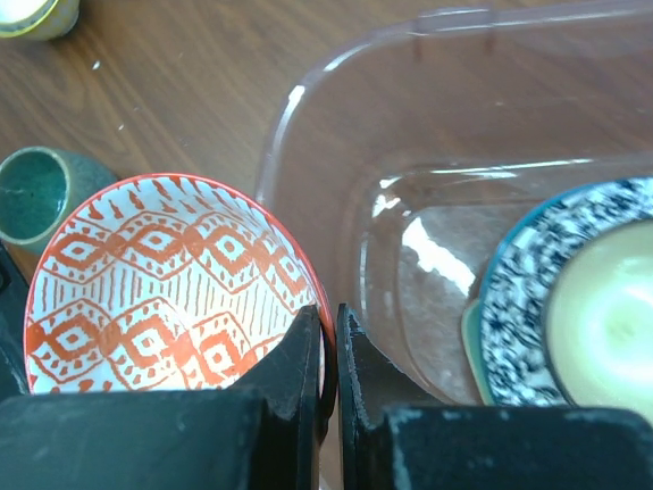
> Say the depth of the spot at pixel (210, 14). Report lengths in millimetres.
Looks like 493 millimetres.
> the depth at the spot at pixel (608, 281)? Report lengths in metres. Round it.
The camera is 0.27 metres from the spot at pixel (608, 281).
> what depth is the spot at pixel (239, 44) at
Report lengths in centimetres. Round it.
48 centimetres or so.
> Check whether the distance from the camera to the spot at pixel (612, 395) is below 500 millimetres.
yes
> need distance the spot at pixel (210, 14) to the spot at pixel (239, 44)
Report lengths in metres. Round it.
Looks like 0.05 metres.
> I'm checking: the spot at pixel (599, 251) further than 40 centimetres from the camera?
no
